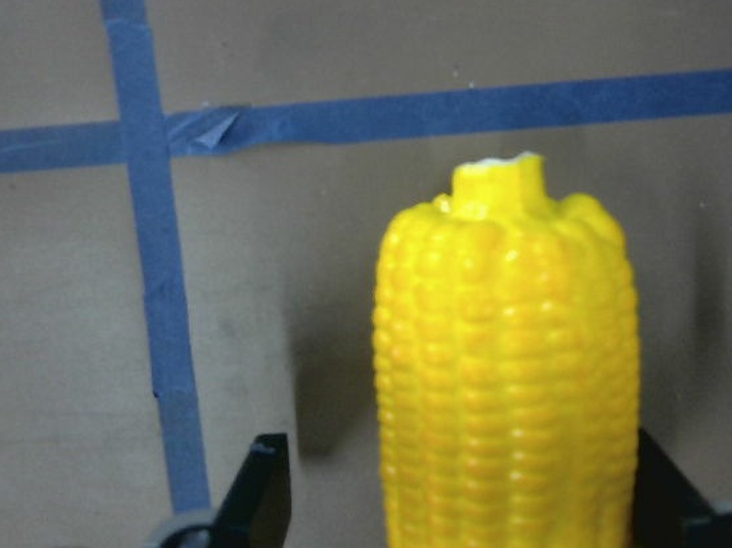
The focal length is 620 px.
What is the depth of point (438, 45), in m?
0.141
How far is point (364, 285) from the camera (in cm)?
14.9
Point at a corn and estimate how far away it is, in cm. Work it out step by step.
Position in the image: (507, 342)
Opposite edges: (375, 350), (638, 350)
Apparent span = 638 - 375 = 263 px
Real span ≈ 4.8 cm
Depth = focal length × real span / apparent span = 620 × 4.8 / 263 = 11.3 cm
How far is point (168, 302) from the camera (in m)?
0.150
